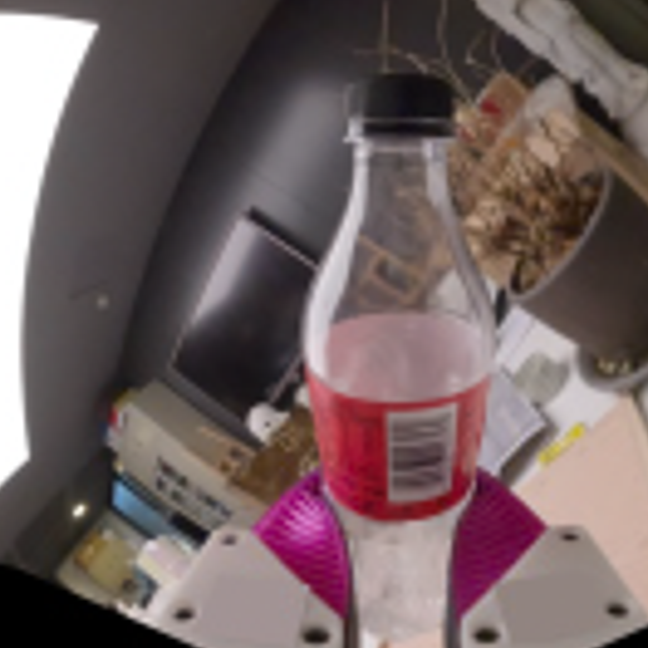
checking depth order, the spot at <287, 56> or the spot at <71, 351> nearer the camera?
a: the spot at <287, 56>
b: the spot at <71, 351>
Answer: a: the spot at <287, 56>
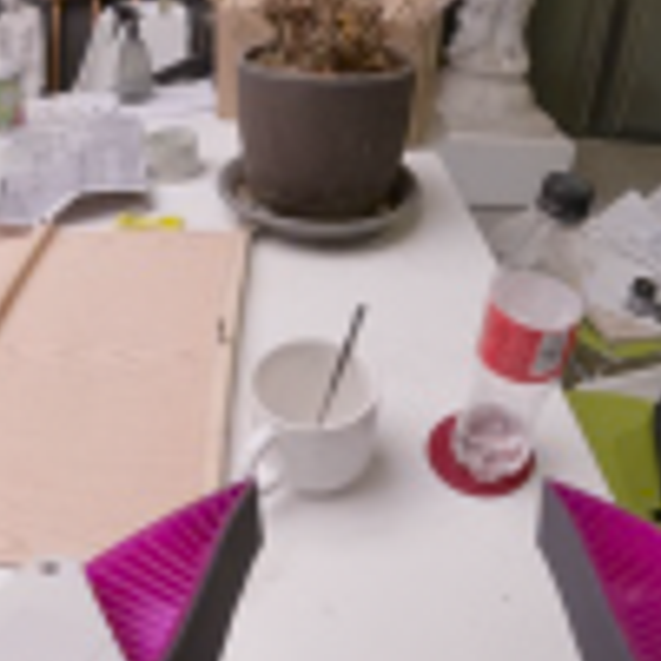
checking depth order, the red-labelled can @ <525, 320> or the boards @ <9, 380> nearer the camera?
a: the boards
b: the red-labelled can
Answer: b: the red-labelled can
